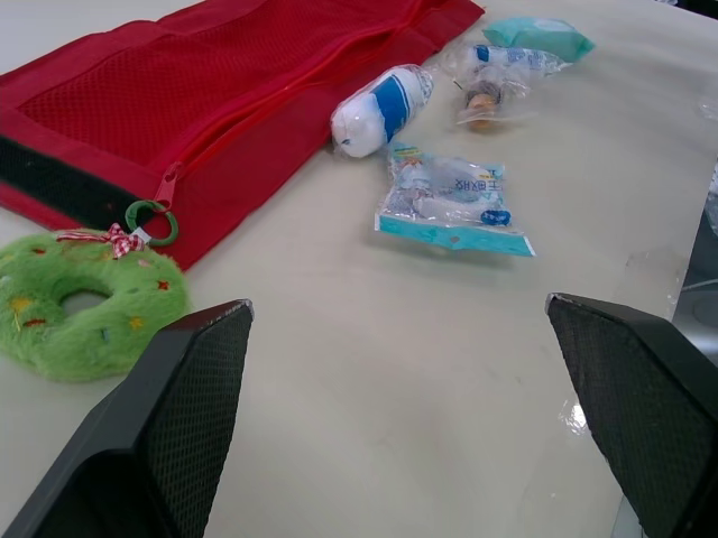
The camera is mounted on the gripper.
> Is the separation between pixel (427, 231) and the camera under 0.4 metres? Return a boolean.
true
> What is the depth value of pixel (71, 145)? Give it in metres.
0.211
> Guess how far pixel (453, 280) is from the lens. Give it in metres.
0.206
> Who's closer to the camera, pixel (450, 131) or pixel (201, 465)?
pixel (201, 465)
> How far are pixel (236, 87) and pixel (450, 131) from each other? Give it in metres.
0.140
> Which one is closer to the lens, pixel (236, 87) or pixel (393, 233), in this image?
pixel (393, 233)
> Measure pixel (427, 231) to pixel (201, 465), straight line. Give it in metres.
0.163
> Please determine how far apart pixel (393, 233) and pixel (453, 280) are. Give it in metres.
0.037
